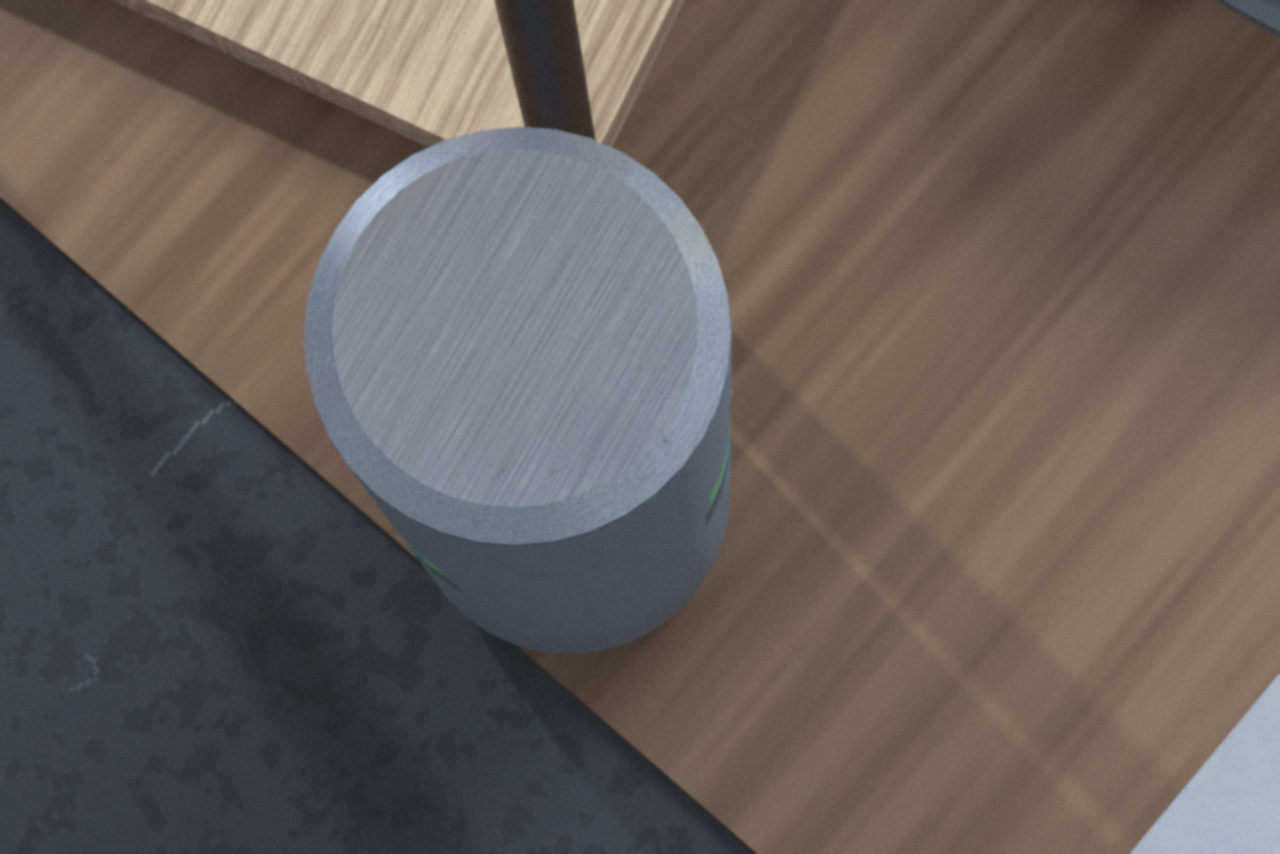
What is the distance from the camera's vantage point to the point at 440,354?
14.18 inches

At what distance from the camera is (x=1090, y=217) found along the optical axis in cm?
49.9

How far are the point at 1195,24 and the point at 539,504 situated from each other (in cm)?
19.9

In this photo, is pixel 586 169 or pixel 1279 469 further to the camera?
pixel 1279 469

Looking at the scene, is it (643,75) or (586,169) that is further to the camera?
(643,75)

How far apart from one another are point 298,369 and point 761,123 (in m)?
0.09

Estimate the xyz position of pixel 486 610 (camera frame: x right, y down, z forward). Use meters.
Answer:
(-0.023, 0.028, 0.443)

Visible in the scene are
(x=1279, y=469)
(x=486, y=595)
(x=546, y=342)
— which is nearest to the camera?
(x=546, y=342)

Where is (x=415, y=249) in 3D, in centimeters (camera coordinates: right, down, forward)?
(-2.8, -2.2, 36.3)

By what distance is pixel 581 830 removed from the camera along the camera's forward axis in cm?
48.4

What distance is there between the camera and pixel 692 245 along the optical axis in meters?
0.36

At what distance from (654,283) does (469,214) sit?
0.080 feet

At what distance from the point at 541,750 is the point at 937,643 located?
0.07m

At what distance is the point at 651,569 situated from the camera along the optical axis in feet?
1.37

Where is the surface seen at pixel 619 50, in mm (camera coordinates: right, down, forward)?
(-3, -63, 494)

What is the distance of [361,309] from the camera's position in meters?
0.36

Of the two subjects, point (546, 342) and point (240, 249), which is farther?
point (240, 249)

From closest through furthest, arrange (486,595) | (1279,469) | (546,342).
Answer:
1. (546,342)
2. (486,595)
3. (1279,469)

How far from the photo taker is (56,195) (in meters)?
0.51

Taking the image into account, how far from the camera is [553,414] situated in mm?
359

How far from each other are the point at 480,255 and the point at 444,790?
14.9cm

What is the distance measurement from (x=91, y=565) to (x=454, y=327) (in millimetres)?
155

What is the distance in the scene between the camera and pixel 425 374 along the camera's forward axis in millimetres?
360
